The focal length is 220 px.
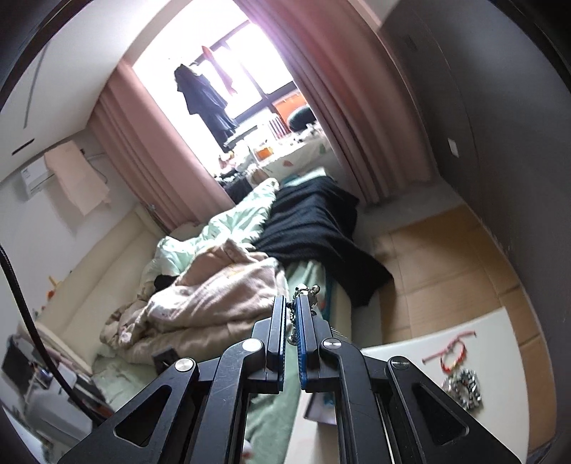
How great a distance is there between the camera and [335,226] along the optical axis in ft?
3.323

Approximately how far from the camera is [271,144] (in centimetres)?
213.7

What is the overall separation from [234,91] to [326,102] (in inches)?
38.17

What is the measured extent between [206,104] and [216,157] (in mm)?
771

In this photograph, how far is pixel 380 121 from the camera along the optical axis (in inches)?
46.54

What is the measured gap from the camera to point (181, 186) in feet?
5.874

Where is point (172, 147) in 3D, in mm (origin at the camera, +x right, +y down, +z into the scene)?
(-977, -834, 1542)

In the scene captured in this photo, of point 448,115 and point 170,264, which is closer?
point 448,115

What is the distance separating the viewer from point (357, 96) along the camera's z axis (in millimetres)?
1111

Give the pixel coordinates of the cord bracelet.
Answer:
(451, 352)

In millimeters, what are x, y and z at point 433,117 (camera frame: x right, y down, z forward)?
(865, -769, 936)

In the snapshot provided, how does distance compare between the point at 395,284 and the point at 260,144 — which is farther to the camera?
the point at 260,144

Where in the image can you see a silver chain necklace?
(303, 290)

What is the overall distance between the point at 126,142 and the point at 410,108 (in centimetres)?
239.3

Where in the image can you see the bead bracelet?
(462, 386)

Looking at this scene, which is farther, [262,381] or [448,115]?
[448,115]

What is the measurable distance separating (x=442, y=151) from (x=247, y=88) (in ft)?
7.064

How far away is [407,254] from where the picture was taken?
106.3cm

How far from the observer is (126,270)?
1.783 meters

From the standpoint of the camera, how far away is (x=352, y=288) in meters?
0.888
